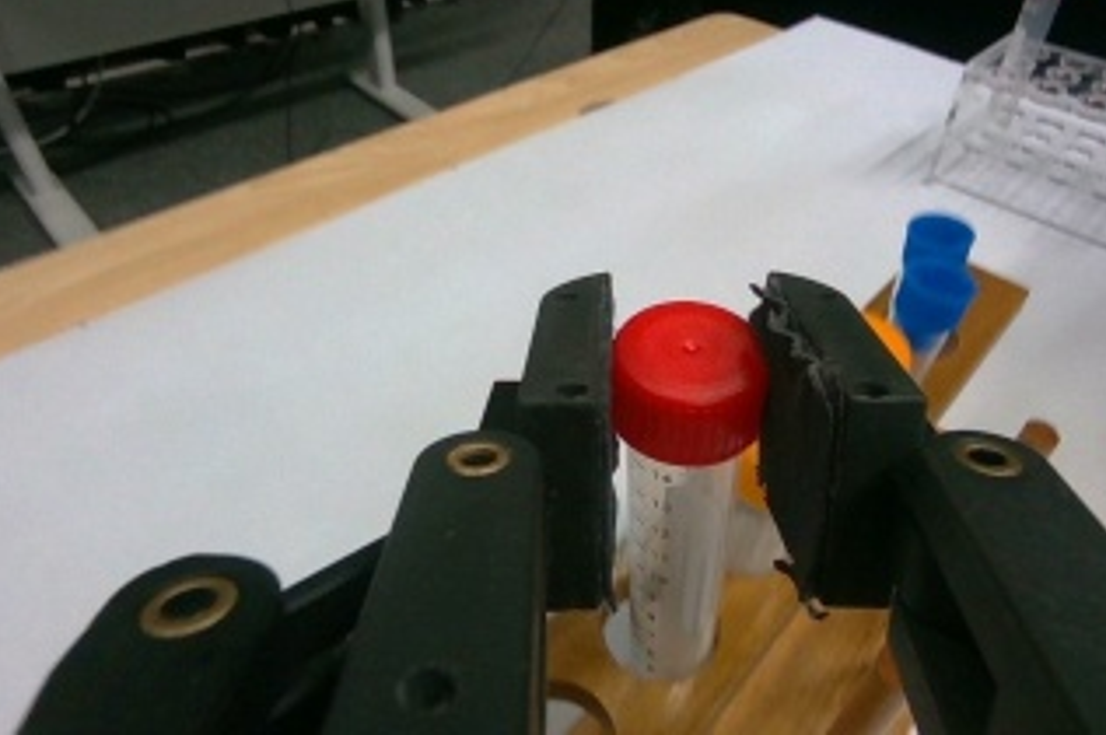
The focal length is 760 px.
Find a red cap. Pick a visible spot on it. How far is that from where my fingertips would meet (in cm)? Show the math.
Where the fingertips would meet: at (680, 366), depth ≈ 11.4 cm
Red cap: at (691, 365), depth ≈ 8.9 cm
Ahead = object depth - fingertip depth = 8.9 - 11.4 = -2.5 cm
Right of the fingertips ≈ -0.1 cm
Down from the fingertips ≈ -0.2 cm
Distance = √(ahead² + right² + down²) = √((-2.5)² + (-0.1)² + (-0.2)²) = 2.5 cm
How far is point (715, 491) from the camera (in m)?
0.095
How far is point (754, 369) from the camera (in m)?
0.091
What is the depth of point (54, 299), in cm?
36.2
